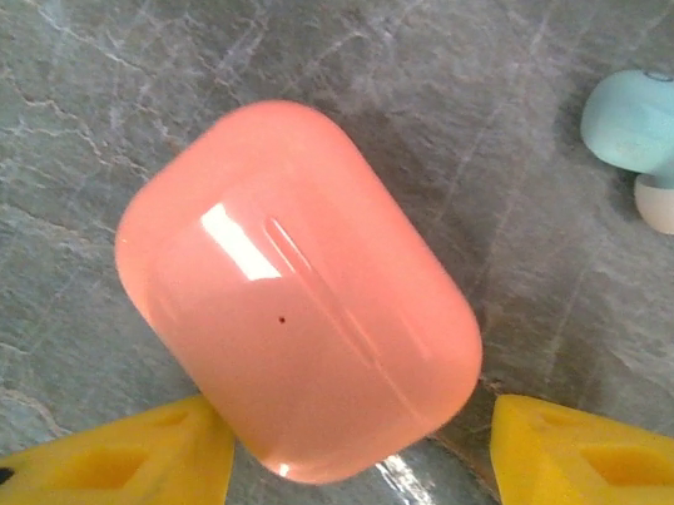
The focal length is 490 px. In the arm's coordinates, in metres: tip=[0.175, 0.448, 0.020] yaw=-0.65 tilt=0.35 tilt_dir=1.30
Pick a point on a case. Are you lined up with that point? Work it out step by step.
Case: at (293, 286)
Going straight down, the gripper lands at: (362, 415)
Gap right in the picture ≈ -0.007 m
Gap up in the picture ≈ 0.030 m
Picture right, in the arm's axes = (cos(yaw), sin(yaw)) = (cos(-0.65), sin(-0.65)) = (0.796, -0.605)
Picture up, in the arm's axes = (-sin(yaw), cos(yaw)) = (0.605, 0.796)
Move = gap right * picture right + gap up * picture up = -0.007 * (0.796, -0.605) + 0.030 * (0.605, 0.796) = (0.013, 0.028) m
New position = tip + move = (0.175, 0.448) + (0.013, 0.028) = (0.188, 0.476) m
Length of the move = sqrt(0.013^2 + 0.028^2) = 0.031 m
Lined up (within 0.02 m)? 0.031 >= 0.02, so no
